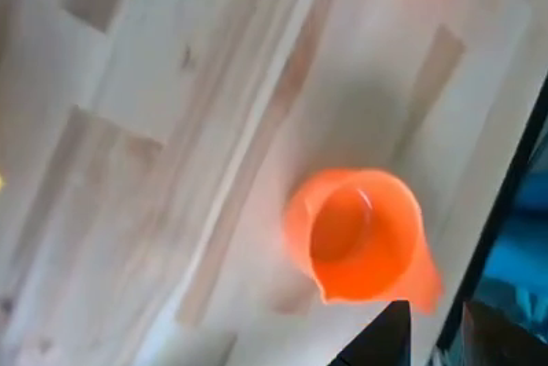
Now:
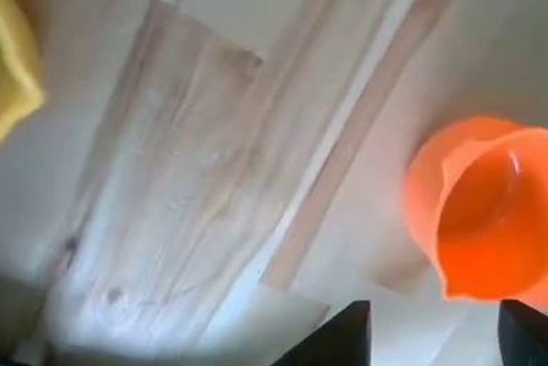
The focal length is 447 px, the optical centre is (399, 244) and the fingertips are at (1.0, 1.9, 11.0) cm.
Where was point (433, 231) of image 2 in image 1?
[307, 253]
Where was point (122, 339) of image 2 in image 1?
out of view
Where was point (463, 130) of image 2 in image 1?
[319, 178]
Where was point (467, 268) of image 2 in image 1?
[342, 281]
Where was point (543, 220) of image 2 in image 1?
[391, 237]
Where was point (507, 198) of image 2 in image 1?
[367, 228]
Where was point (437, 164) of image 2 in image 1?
[303, 204]
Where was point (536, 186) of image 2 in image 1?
[382, 213]
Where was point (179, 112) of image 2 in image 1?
[98, 190]
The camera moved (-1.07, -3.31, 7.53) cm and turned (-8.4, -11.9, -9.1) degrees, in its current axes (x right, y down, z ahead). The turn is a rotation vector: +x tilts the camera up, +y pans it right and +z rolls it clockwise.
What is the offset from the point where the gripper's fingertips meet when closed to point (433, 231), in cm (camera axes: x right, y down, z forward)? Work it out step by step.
Match in image 1: (307, 253)
Lens distortion: small
Without the rotation = (307, 253) rotated by (8.4, 11.9, 9.1) degrees = (405, 180)
Parallax in y = 180 - 231 = -51 px
Pixels from centre = 180 - 244 = -64 px
Depth = (focal length · move down - pixels from centre · move ahead) / parallax = (447 · (-3.31) - (-64) · 7.53) / (-51) = (-1479.57 - (-481.92)) / (-51) = -997.65 / (-51) = 19.6 cm
Right of the camera = (x - centre x) · depth / focal length = (433 - 399) · 19.6 / 447 = 1.5 cm
Down from the camera = (y - centre y) · depth / focal length = (231 - 244) · 19.6 / 447 = -0.6 cm
Offset = (right, down, depth) - fingertips = (1.5, -0.6, 19.6) - (1.0, 1.9, 11.0) = (0.5, -2.5, 8.6) cm
Would the fingertips close on that exact spot? no
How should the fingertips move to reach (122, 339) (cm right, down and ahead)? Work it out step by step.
Match in image 1: out of view, so can't triangulate
Depth ≈ 21.6 cm
Right of the camera ≈ -13.6 cm
Down from the camera ≈ 4.6 cm
Offset = (right, down, depth) - fingertips = (-13.6, 4.6, 21.6) - (1.0, 1.9, 11.0) = (-14.6, 2.7, 10.6) cm
Would the fingertips close on that exact spot? no
